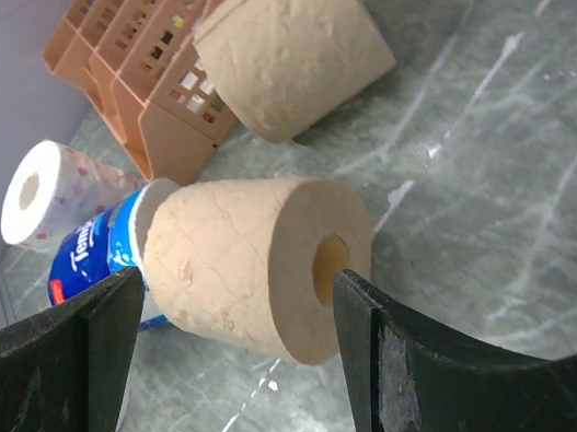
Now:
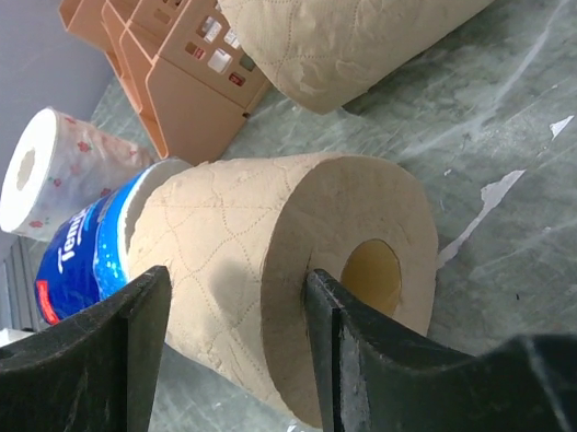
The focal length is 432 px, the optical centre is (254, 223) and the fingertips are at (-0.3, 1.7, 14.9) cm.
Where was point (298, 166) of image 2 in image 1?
[281, 188]
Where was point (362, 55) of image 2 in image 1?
[305, 104]
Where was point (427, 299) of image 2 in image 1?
[367, 272]
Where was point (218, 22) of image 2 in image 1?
[195, 75]
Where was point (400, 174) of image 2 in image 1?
[345, 189]
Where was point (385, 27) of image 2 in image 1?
[319, 86]
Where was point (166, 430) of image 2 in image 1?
[157, 404]
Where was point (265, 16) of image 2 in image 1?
[237, 77]
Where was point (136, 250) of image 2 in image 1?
[152, 253]
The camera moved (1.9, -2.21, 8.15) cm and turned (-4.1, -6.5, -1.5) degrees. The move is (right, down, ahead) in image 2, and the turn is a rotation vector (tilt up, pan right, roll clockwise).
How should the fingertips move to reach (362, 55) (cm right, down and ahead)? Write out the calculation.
In image 1: (305, 104)
Lens distortion: small
With the camera's turn undone = (305, 104) rotated by (4.1, 6.5, 1.5) degrees = (361, 69)
Parallax in y = 69 − 55 = 14 px
Pixels from centre = 69 − 223 = -154 px
Depth = (focal length × move down − pixels from centre × move ahead) ÷ parallax = (432 × (-2.21) − (-154) × 8.15) ÷ 14 = (-954.72 − (-1255.1)) ÷ 14 = 300.38 ÷ 14 = 21.5 cm
Right of the camera = (x − centre x) × depth ÷ focal length = (362 − 254) × 21.5 ÷ 432 = 5.4 cm
Down from the camera = (y − centre y) × depth ÷ focal length = (55 − 223) × 21.5 ÷ 432 = -8.4 cm
Offset = (right, down, depth) − fingertips = (5.4, -8.4, 21.5) − (-0.3, 1.7, 14.9) = (5.7, -10.1, 6.6) cm
If I closed now, would that point be between the fingertips? no
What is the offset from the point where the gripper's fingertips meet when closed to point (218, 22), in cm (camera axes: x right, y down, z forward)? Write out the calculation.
In image 1: (195, 75)
Lens distortion: small
With the camera's turn undone = (195, 75) rotated by (4.1, 6.5, 1.5) degrees = (248, 40)
Parallax in x = 248 − 218 = 30 px
Pixels from centre = 248 − 254 = -6 px
Depth = (focal length × move right − pixels from centre × move ahead) ÷ parallax = (432 × 1.9 − (-6) × 8.15) ÷ 30 = (820.8 − (-48.9)) ÷ 30 = 869.7 ÷ 30 = 29.0 cm
Right of the camera = (x − centre x) × depth ÷ focal length = (218 − 254) × 29.0 ÷ 432 = -2.4 cm
Down from the camera = (y − centre y) × depth ÷ focal length = (22 − 223) × 29.0 ÷ 432 = -13.5 cm
Offset = (right, down, depth) − fingertips = (-2.4, -13.5, 29.0) − (-0.3, 1.7, 14.9) = (-2.1, -15.2, 14.1) cm
If I closed now, would that point be between the fingertips? no
